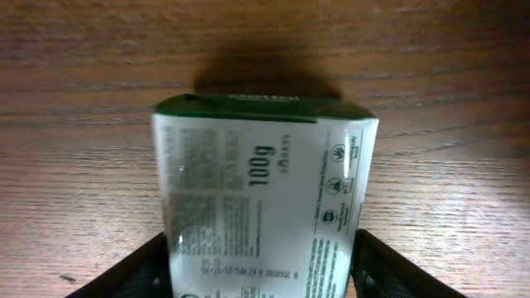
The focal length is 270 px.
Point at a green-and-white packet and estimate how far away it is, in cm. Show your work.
Location: (264, 199)
Opposite edges: (161, 196), (363, 196)
Apparent size = 363 − 161 = 202 px
True size ≈ 5.4 cm
Distance from the camera = focal length × true size / apparent size = 270 × 5.4 / 202 = 7.2 cm
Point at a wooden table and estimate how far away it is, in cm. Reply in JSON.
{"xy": [83, 57], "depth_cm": 8.8}
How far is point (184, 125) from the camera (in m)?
0.064
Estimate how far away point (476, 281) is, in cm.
11.1
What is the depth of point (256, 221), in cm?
7.1
